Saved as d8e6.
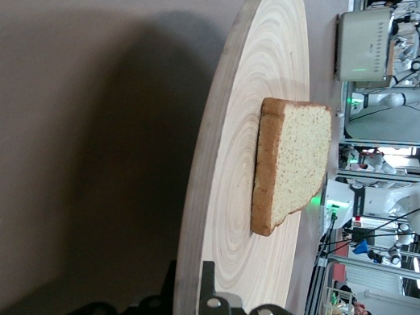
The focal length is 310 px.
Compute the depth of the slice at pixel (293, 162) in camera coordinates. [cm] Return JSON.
{"result_cm": 25.3}
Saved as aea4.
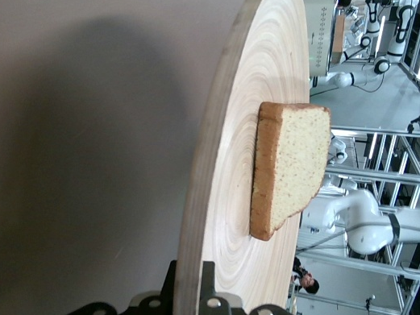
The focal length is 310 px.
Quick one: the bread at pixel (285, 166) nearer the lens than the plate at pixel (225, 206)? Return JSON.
{"result": false}
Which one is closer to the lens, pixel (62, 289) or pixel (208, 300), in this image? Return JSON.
{"result": "pixel (208, 300)"}
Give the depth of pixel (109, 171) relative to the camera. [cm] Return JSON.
{"result_cm": 24.9}
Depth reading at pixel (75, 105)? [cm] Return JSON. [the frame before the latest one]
{"result_cm": 13.7}
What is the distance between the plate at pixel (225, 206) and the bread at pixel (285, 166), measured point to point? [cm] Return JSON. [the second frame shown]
{"result_cm": 6.5}
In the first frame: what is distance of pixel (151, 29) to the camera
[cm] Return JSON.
{"result_cm": 18.1}
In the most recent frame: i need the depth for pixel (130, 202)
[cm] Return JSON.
{"result_cm": 28.3}
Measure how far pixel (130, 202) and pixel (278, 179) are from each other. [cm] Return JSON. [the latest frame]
{"result_cm": 13.8}
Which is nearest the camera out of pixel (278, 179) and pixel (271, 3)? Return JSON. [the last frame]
{"result": "pixel (271, 3)"}
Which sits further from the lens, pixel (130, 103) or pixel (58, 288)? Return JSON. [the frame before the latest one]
{"result": "pixel (130, 103)"}
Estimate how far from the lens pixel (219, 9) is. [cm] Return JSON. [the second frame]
{"result_cm": 46.6}
